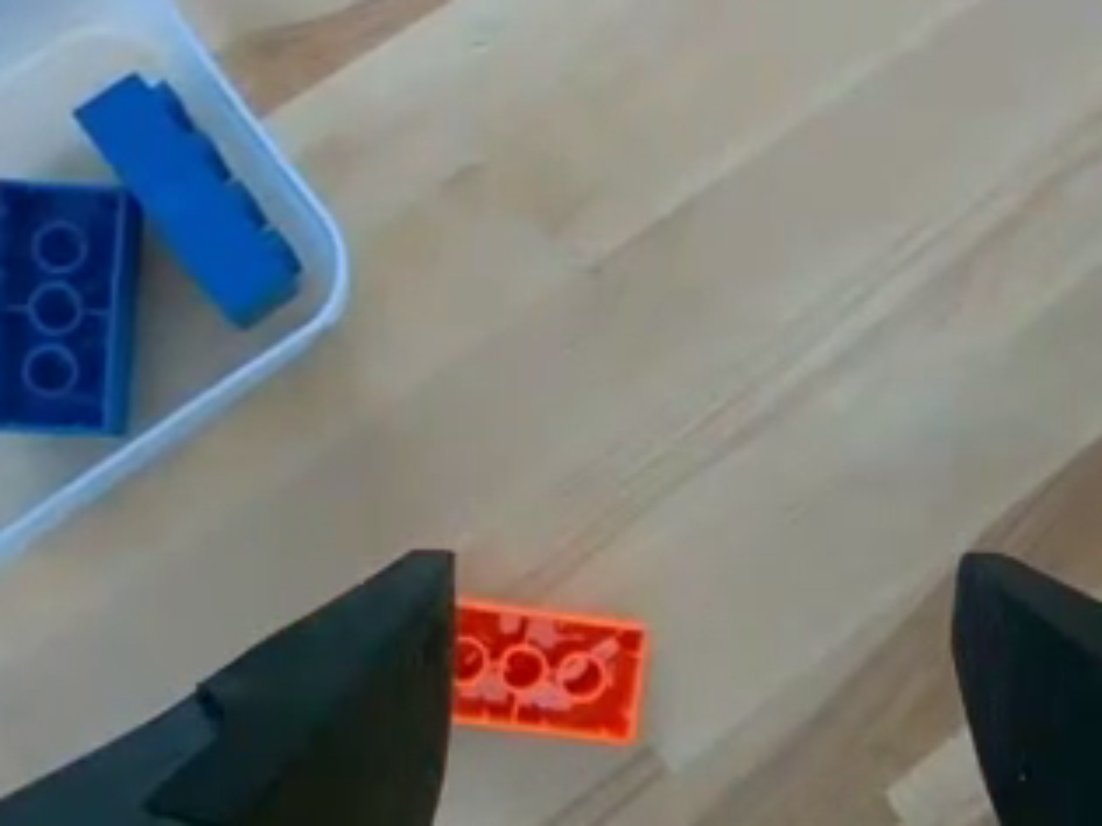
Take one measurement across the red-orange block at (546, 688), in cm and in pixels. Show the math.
Real size ≈ 3.1 cm
Endpoints: (541, 732), (556, 614)
Size in pixels = √((556 − 541)² + (732 − 614)²) = 119 px
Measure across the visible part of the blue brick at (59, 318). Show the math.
Real size ≈ 6.3 cm
Endpoints: (52, 433), (68, 188)
Size in pixels = √((68 − 52)² + (433 − 188)²) = 246 px
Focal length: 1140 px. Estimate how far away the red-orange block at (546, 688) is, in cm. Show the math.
Distance from the camera = focal length × real size / size in pixels = 1140 × 3.1 / 119 = 29.7 cm
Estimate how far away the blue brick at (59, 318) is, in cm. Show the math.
Distance from the camera = focal length × real size / size in pixels = 1140 × 6.3 / 246 = 29.2 cm
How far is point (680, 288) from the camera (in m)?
0.336
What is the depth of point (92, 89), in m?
0.312
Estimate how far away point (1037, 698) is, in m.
0.090
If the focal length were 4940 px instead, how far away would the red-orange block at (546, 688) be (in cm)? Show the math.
Distance from the camera = focal length × real size / size in pixels = 4940 × 3.1 / 119 = 128.7 cm
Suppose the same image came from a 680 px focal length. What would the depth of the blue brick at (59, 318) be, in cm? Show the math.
Distance from the camera = focal length × real size / size in pixels = 680 × 6.3 / 246 = 17.4 cm
